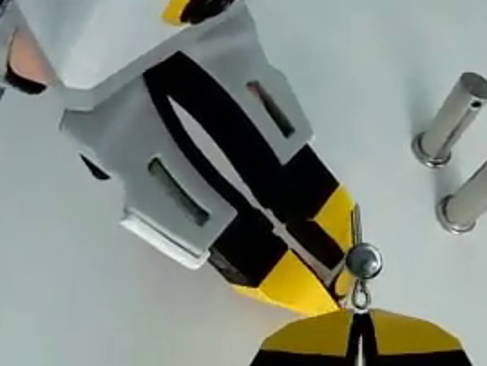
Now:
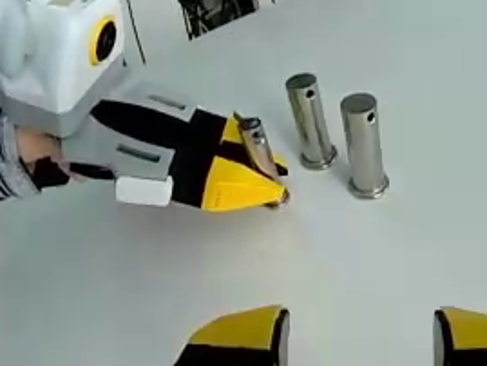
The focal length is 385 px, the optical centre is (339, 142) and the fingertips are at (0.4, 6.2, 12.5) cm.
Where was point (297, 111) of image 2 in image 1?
[451, 108]
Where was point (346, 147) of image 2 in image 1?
[470, 176]
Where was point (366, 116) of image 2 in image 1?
out of view
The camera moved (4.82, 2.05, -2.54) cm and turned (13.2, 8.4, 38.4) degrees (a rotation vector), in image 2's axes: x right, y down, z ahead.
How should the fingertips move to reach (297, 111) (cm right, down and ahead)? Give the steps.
Same point in image 1: (451, 108)
Lens distortion: small
With the camera's turn undone = (451, 108) rotated by (-13.2, -8.4, -38.4) degrees = (380, 148)
Parallax in x = 380 - 297 = 83 px
Pixels from centre = 380 - 339 = 41 px
Depth = (focal length × move right - pixels from centre × move ahead) / parallax = (385 × 4.82 - 41 × (-2.54)) / 83 = (1855.7 - (-104.14)) / 83 = 1959.84 / 83 = 23.6 cm
Right of the camera = (x - centre x) × depth / focal length = (297 - 339) × 23.6 / 385 = -2.6 cm
Down from the camera = (y - centre y) × depth / focal length = (111 - 142) × 23.6 / 385 = -1.9 cm
Offset = (right, down, depth) - fingertips = (-2.6, -1.9, 23.6) - (0.4, 6.2, 12.5) = (-3.0, -8.1, 11.1) cm
Is that point where the fingertips would close? no
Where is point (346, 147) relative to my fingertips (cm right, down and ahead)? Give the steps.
Same point in image 1: (470, 176)
Lens distortion: small
With the camera's turn undone = (470, 176) rotated by (-13.2, -8.4, -38.4) degrees = (437, 188)
Parallax in x = 437 - 346 = 91 px
Pixels from centre = 437 - 339 = 98 px
Depth = (focal length × move right - pixels from centre × move ahead) / parallax = (385 × 4.82 - 98 × (-2.54)) / 91 = (1855.7 - (-248.92)) / 91 = 2104.62 / 91 = 23.1 cm
Right of the camera = (x - centre x) × depth / focal length = (346 - 339) × 23.1 / 385 = 0.4 cm
Down from the camera = (y - centre y) × depth / focal length = (147 - 142) × 23.1 / 385 = 0.3 cm
Offset = (right, down, depth) - fingertips = (0.4, 0.3, 23.1) - (0.4, 6.2, 12.5) = (0.0, -5.9, 10.6) cm
Is that point where the fingertips would close? no
